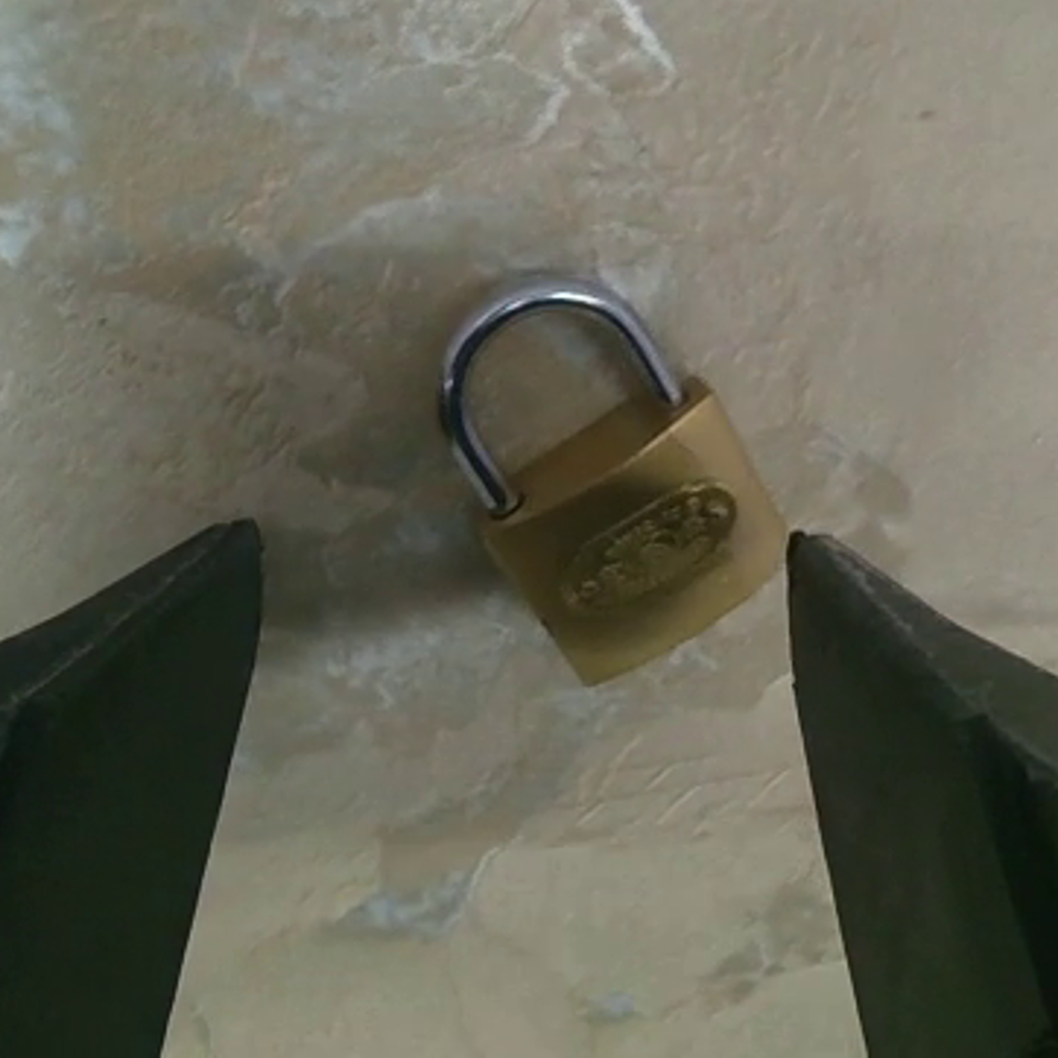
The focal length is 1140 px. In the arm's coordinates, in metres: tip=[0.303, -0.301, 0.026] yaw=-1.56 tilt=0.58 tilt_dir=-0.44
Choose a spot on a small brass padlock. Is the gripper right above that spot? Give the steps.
Small brass padlock: at (618, 521)
Where the gripper would land: (513, 541)
Error right in the picture ≈ 0.014 m
Error up in the picture ≈ 0.003 m
Picture right, in the arm's axes = (cos(yaw), sin(yaw)) = (cos(-1.56), sin(-1.56)) = (0.011, -1.000)
Picture up, in the arm's axes = (-sin(yaw), cos(yaw)) = (1.000, 0.011)
Move = error right × picture right + error up × picture up = 0.014 × (0.011, -1.000) + 0.003 × (1.000, 0.011) = (0.003, -0.014) m
Target = tip + move = (0.303, -0.301) + (0.003, -0.014) = (0.306, -0.315) m
Distance to move = √(0.003² + (-0.014)²) = 0.014 m
Lined up (within 0.02 m)? 0.014 < 0.02, so yes
